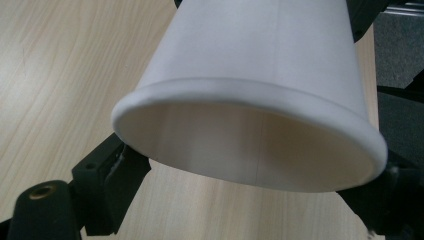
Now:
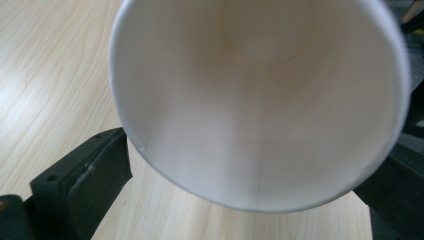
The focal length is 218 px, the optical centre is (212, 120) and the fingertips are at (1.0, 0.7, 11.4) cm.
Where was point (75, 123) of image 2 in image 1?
[77, 99]
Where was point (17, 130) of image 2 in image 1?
[20, 108]
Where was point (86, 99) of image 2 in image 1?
[86, 74]
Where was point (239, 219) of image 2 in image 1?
[247, 193]
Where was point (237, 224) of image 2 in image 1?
[245, 198]
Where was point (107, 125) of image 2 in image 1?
[110, 100]
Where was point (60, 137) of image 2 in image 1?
[63, 114]
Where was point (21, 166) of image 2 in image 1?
[27, 144]
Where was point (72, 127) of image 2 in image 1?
[74, 103]
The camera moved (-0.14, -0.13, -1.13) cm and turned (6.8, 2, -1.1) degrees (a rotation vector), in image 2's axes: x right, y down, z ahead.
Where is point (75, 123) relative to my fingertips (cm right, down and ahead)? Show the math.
In image 1: (77, 99)
Lens distortion: small
With the camera's turn undone = (77, 99) rotated by (-6.8, -2, 1.1) degrees = (67, 122)
Parallax in x = 67 − 75 = -8 px, too small to triangulate
Depth by eye ≈ 24.8 cm
Right of the camera = (x − centre x) × depth / focal length = (75 − 212) × 24.8 / 218 = -15.6 cm
Down from the camera = (y − centre y) × depth / focal length = (123 − 120) × 24.8 / 218 = 0.3 cm
From the fingertips = (right, down, depth) − fingertips = (-15.6, 0.3, 24.8) − (1.0, 0.7, 11.4) = (-16.6, -0.4, 13.4) cm
If I closed now, would that point be between the fingertips? no
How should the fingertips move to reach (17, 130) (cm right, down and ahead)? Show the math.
In image 1: (20, 108)
Lens distortion: small
With the camera's turn undone = (20, 108) rotated by (-6.8, -2, 1.1) degrees = (6, 130)
Parallax in x = 6 − 17 = -11 px
Pixels from centre = 6 − 212 = -206 px
Depth = (focal length × move right − pixels from centre × move ahead) / parallax = (218 × (-0.14) − (-206) × (-1.13)) / (-11) = (-30.52 − 232.78) / (-11) = -263.3 / (-11) = 23.9 cm
Right of the camera ≈ -21.6 cm
Down from the camera ≈ 1.2 cm
From the fingertips = (right, down, depth) − fingertips = (-21.6, 1.2, 23.9) − (1.0, 0.7, 11.4) = (-22.6, 0.5, 12.5) cm
If I closed now, would that point be between the fingertips? no
